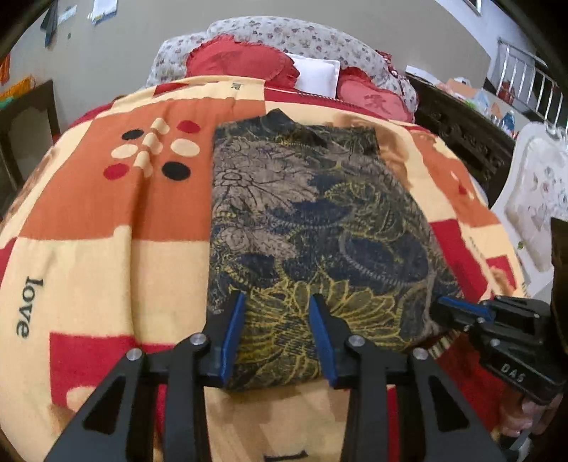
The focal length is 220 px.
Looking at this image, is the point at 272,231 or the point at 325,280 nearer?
the point at 325,280

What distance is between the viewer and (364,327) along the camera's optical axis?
0.122 meters

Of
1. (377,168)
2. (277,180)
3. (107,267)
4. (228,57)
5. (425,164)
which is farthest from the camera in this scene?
(228,57)

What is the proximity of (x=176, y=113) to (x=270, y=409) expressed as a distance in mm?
354

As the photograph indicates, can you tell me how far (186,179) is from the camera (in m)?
0.204

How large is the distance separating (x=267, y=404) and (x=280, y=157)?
0.719ft

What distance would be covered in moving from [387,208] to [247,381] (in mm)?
179

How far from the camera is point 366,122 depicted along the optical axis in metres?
0.305

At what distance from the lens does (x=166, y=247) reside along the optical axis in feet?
0.516

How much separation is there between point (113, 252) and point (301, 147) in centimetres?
22.9

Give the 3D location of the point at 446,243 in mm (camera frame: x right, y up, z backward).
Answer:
(222, -2, -215)

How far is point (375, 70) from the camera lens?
742 mm

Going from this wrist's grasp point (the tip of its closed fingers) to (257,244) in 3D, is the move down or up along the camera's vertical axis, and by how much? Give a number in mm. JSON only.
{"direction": "up", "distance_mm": 33}

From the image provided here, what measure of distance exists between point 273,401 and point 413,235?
0.572 ft

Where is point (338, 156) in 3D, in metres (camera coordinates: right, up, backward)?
(0.079, 0.105, -0.247)

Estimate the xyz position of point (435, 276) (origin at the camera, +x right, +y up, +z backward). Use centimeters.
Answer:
(14.1, -3.0, -15.1)

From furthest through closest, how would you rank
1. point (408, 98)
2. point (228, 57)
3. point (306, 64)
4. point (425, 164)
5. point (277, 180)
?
point (408, 98)
point (306, 64)
point (228, 57)
point (425, 164)
point (277, 180)

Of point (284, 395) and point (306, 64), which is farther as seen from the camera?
point (306, 64)

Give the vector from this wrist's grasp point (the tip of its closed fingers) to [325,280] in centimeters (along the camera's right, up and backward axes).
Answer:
(3.3, 0.9, -0.7)

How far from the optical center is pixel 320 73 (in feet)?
2.169

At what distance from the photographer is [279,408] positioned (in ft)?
0.329

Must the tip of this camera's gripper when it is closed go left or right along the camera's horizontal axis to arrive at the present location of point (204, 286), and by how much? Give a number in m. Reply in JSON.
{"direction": "left", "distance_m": 0.050}

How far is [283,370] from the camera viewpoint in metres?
0.104

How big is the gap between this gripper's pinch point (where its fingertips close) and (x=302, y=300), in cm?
1.8

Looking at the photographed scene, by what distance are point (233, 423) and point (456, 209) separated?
1.488ft

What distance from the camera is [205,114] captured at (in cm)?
26.3

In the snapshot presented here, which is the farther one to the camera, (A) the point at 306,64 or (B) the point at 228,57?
(A) the point at 306,64
